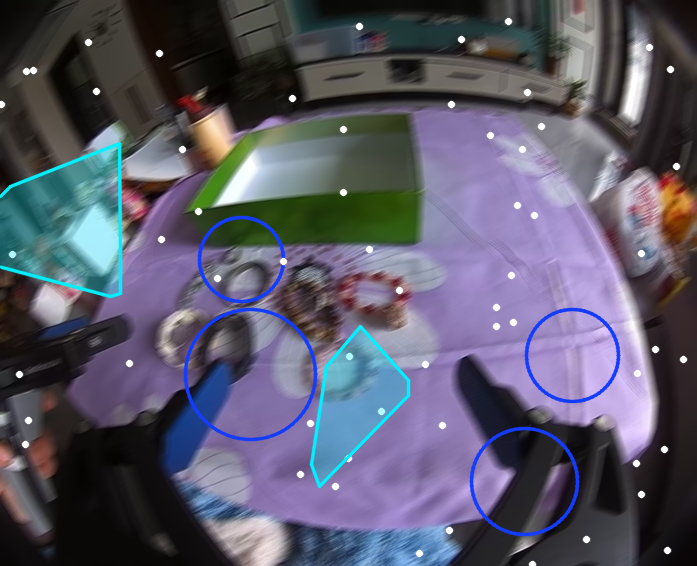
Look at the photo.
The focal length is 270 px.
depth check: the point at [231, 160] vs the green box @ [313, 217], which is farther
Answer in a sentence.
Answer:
Comparing the green box @ [313, 217] and the point at [231, 160], the more distant object is the point at [231, 160].
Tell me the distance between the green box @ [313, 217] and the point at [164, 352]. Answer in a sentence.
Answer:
The point at [164, 352] lies at a distance from the green box @ [313, 217] of about 21.6 cm.
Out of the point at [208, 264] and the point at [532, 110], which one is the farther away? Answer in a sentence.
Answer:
Comparing how far the point at [208, 264] and the point at [532, 110] are from the camera, the farther is the point at [532, 110].
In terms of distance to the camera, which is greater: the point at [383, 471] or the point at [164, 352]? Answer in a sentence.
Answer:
Between the point at [383, 471] and the point at [164, 352], the one lying at greater depth is the point at [164, 352].
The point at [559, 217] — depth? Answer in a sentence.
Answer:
The image puts the point at [559, 217] at a depth of 27.7 cm.
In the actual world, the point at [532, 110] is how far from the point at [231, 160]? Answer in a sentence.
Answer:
The point at [532, 110] and the point at [231, 160] are 232.3 cm apart.
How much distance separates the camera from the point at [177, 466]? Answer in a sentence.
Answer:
The camera is separated from the point at [177, 466] by 5.5 cm.
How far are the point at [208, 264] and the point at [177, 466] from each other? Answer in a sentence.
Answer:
The distance of the point at [208, 264] from the point at [177, 466] is about 31.2 cm.
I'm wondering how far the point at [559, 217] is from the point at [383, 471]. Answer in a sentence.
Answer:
distance from the point at [383, 471] to the point at [559, 217] is roughly 37.6 cm
